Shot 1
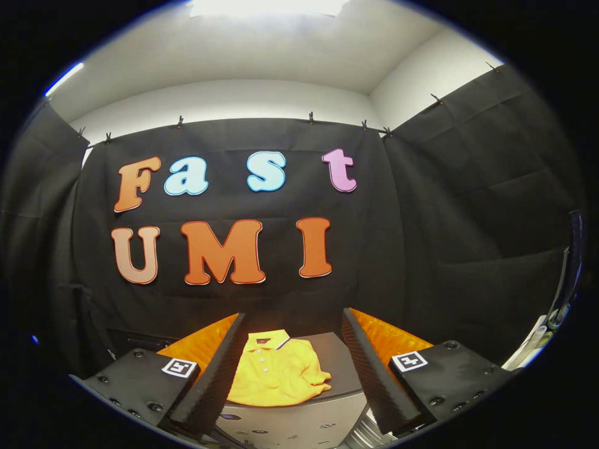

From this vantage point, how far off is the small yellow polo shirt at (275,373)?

~402 mm

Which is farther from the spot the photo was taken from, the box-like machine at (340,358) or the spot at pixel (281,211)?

the spot at pixel (281,211)

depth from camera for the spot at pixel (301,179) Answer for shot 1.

~1180 mm

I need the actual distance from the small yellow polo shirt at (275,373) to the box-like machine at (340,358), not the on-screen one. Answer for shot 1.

~214 mm

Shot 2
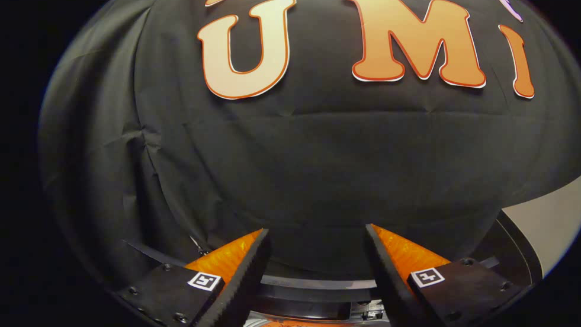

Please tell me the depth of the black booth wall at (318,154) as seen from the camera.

~448 mm

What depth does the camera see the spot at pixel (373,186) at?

~439 mm

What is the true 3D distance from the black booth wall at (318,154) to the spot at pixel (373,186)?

~163 mm

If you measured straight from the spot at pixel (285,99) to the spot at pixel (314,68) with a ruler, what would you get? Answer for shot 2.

~105 mm

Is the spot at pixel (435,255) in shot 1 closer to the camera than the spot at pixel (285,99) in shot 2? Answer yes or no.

no

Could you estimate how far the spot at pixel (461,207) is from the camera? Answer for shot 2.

~381 mm

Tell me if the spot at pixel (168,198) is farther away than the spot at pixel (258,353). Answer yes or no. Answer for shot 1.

yes

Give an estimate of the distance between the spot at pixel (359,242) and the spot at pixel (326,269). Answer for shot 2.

~223 mm

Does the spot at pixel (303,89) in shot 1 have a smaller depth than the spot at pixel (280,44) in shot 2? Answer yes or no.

no

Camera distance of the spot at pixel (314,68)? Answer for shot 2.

~372 mm

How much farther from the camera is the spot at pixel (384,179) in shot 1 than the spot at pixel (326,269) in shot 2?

718 mm

